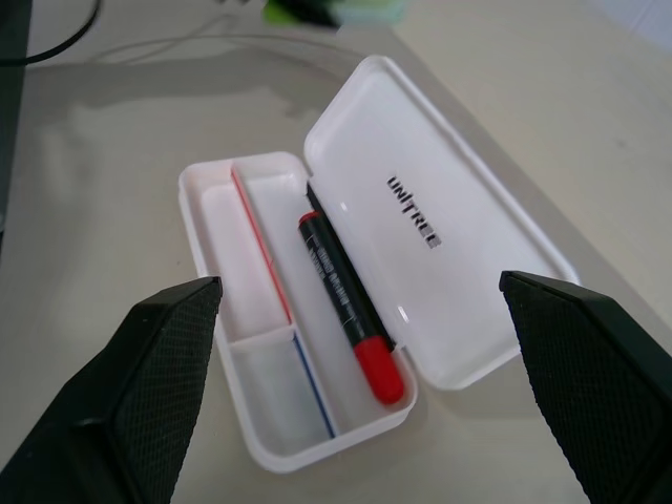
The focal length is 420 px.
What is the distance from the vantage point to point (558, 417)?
0.08 m

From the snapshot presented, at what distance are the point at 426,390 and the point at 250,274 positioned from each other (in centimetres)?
13.0

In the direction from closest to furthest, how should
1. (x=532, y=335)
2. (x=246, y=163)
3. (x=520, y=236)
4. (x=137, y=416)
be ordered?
(x=137, y=416), (x=532, y=335), (x=520, y=236), (x=246, y=163)

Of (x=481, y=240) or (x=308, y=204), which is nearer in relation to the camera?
(x=481, y=240)

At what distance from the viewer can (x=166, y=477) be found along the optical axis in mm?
67

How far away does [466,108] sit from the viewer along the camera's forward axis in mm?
434

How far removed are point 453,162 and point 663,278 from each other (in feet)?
0.75

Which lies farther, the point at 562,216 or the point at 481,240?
the point at 562,216

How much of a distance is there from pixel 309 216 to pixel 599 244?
0.798 ft

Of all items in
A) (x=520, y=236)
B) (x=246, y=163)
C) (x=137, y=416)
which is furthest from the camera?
(x=246, y=163)

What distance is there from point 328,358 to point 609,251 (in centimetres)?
25.1

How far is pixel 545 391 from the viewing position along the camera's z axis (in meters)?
0.08

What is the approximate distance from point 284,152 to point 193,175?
0.220 feet

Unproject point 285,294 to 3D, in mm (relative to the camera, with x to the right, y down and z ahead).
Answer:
(-28, 27, 257)

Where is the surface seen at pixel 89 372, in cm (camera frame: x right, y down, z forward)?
(-3.6, 1.8, 6.1)

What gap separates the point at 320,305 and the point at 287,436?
3.25 inches

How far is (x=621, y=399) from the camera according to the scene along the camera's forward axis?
6.2cm

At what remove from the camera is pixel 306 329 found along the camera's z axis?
0.831 ft

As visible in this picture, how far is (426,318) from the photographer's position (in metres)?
0.22

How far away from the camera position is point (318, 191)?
28.3 cm

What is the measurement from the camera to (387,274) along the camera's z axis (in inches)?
9.48

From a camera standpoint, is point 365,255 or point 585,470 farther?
point 365,255

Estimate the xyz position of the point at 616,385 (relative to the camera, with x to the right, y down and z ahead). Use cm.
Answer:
(4.4, 2.1, 6.3)
